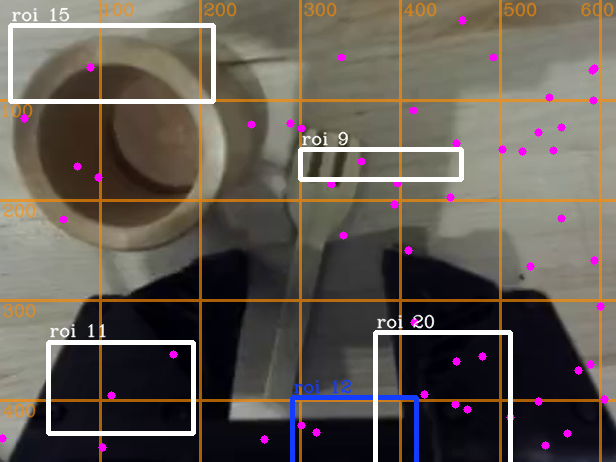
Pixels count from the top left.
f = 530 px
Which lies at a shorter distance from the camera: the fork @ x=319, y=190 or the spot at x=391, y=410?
The fork @ x=319, y=190
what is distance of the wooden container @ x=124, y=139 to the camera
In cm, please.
18.8 centimetres
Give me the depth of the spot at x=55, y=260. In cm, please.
21.1 centimetres
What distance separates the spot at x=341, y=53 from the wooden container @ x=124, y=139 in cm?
8.3 centimetres
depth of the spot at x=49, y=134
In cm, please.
14.6 centimetres
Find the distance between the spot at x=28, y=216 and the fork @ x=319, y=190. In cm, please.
11.5 centimetres
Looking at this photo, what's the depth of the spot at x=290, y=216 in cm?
20.5 centimetres
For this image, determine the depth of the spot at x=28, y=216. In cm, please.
20.7 centimetres
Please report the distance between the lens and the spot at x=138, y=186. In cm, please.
18.4 centimetres
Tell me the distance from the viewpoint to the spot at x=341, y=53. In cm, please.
18.9 centimetres
